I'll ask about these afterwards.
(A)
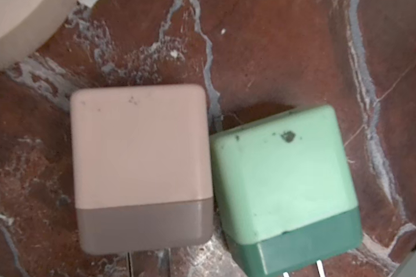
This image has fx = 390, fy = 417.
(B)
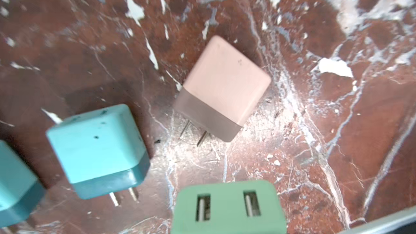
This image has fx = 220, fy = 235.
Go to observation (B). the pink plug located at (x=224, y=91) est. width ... 4.0 cm.
